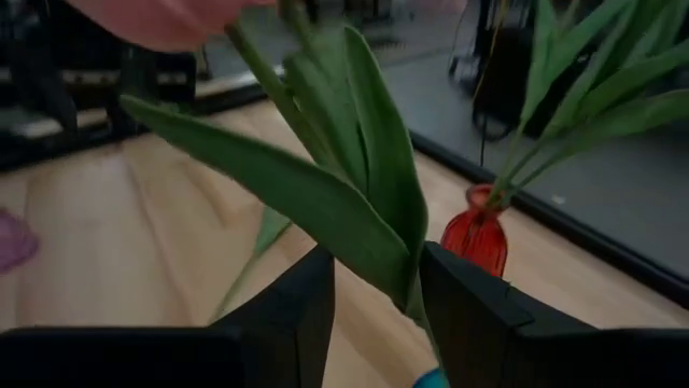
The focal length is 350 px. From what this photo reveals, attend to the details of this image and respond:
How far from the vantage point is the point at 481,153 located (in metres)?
2.05

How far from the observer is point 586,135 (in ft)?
0.69

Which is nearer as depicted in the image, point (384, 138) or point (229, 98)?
point (384, 138)

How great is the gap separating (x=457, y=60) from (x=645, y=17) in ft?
11.07

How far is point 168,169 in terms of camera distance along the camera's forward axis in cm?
54.3

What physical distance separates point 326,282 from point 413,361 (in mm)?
257

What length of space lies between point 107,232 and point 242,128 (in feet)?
0.95

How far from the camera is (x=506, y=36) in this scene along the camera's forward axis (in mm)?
2116

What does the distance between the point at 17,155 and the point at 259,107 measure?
399 millimetres

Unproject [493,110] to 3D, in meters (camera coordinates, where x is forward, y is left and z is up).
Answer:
(2.346, -0.985, 0.571)

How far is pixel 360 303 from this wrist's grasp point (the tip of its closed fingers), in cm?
25.2

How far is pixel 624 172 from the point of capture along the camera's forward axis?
1881mm

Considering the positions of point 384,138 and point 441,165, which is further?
point 441,165

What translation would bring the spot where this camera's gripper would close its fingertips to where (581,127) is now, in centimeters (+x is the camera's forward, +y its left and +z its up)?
(10.1, -13.2, 6.0)

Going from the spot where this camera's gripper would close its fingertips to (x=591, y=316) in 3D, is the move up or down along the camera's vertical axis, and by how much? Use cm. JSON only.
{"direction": "down", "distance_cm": 9.6}

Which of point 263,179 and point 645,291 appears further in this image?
point 645,291

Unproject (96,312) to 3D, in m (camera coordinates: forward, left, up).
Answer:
(0.345, 0.251, -0.117)

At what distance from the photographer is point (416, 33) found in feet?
13.60

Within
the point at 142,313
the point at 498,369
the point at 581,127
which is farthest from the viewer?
the point at 142,313

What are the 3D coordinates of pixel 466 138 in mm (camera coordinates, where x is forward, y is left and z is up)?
(2197, -751, 358)

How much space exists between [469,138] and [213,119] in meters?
1.85

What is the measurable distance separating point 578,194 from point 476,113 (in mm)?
934

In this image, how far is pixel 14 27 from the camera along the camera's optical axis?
0.29 metres

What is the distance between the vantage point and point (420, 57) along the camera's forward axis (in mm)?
3451

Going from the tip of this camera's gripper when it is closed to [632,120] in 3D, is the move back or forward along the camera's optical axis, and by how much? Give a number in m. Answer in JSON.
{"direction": "forward", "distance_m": 0.078}

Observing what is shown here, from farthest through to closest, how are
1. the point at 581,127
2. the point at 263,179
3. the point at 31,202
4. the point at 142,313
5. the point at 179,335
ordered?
the point at 31,202 > the point at 142,313 > the point at 581,127 > the point at 263,179 > the point at 179,335

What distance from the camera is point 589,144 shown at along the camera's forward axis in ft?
0.70
